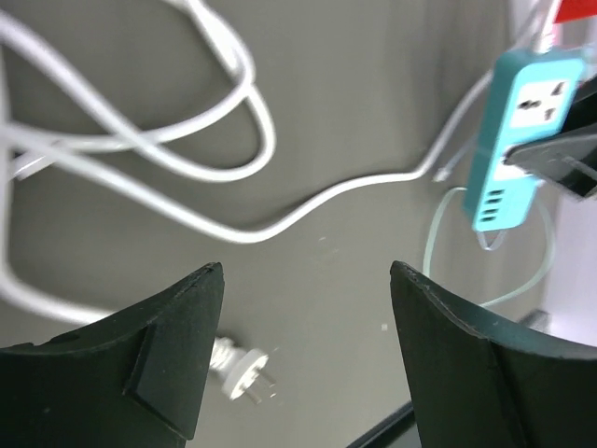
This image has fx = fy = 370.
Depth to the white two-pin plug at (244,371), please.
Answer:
About 224 millimeters
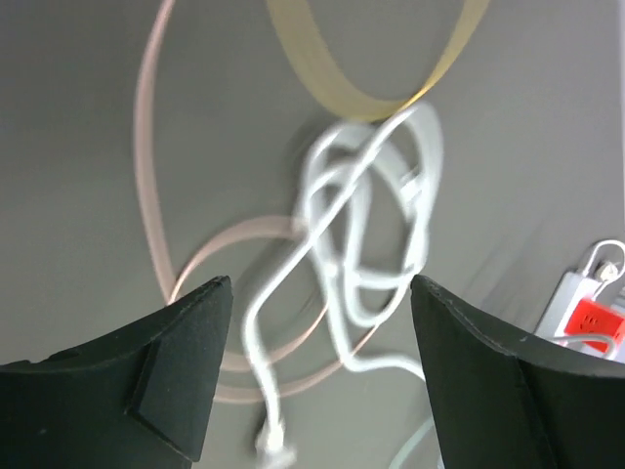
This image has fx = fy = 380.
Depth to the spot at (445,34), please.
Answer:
About 262 millimeters
